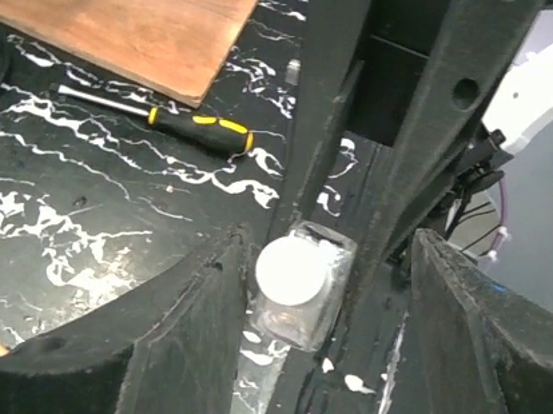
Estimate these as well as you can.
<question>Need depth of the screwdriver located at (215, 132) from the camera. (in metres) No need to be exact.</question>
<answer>0.58 metres from the camera.</answer>
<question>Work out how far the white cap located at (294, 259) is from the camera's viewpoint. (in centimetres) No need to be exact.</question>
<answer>13 centimetres from the camera.</answer>
